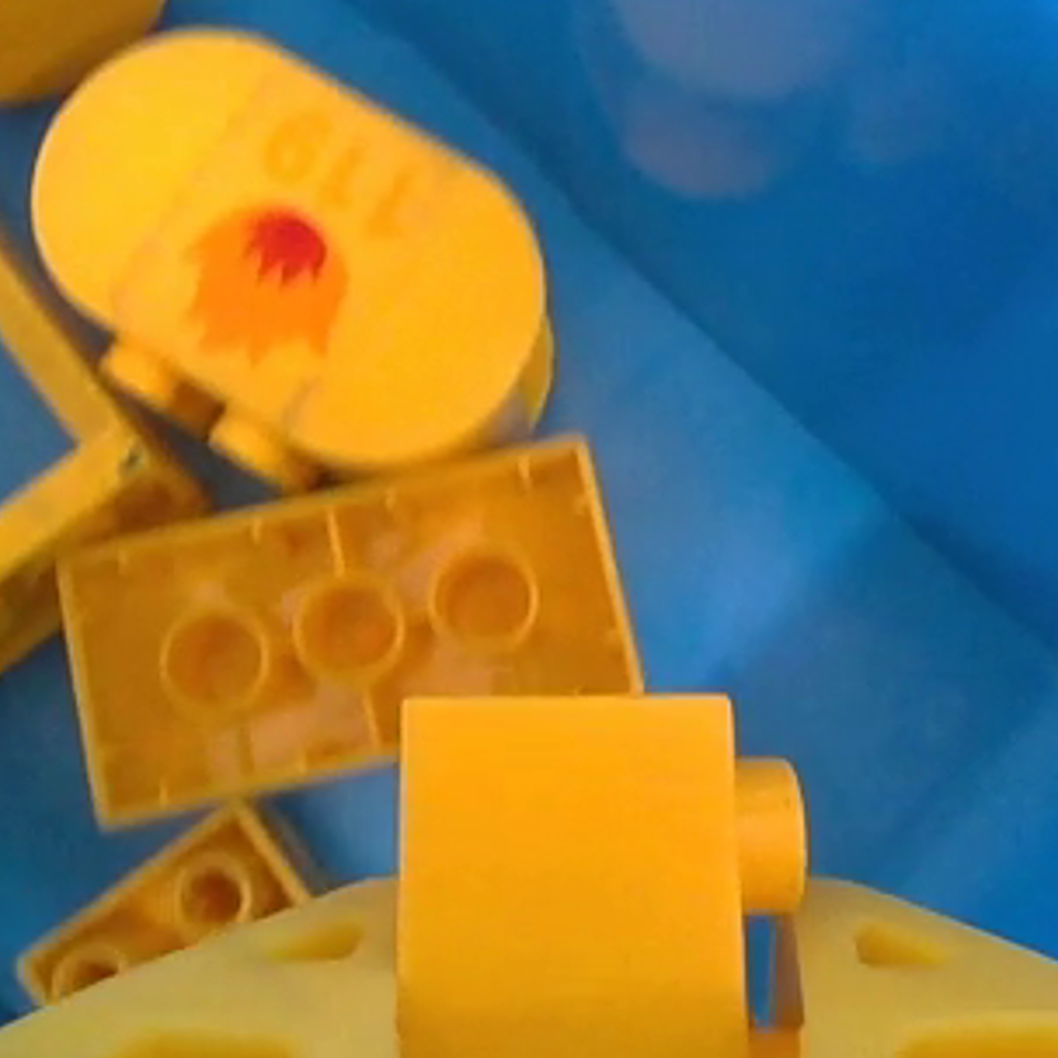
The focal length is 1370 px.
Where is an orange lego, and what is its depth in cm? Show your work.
Position in the image: (562, 937)
Endpoints: (398, 990), (746, 990)
Apparent size = 746 − 398 = 348 px
Physical size ≈ 1.8 cm
Distance = focal length × physical size ÷ apparent size = 1370 × 1.8 ÷ 348 = 7.1 cm
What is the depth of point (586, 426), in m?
0.18
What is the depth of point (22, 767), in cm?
17.7
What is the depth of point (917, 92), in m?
0.10
